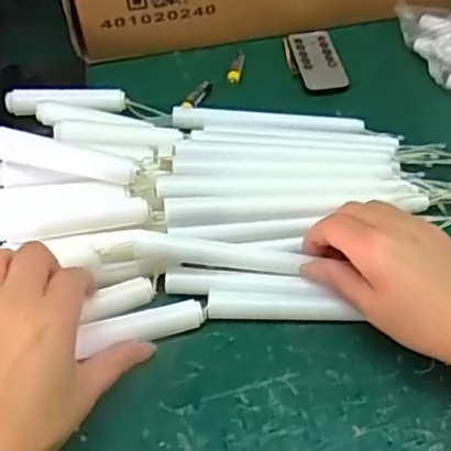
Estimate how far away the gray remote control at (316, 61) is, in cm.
57.6
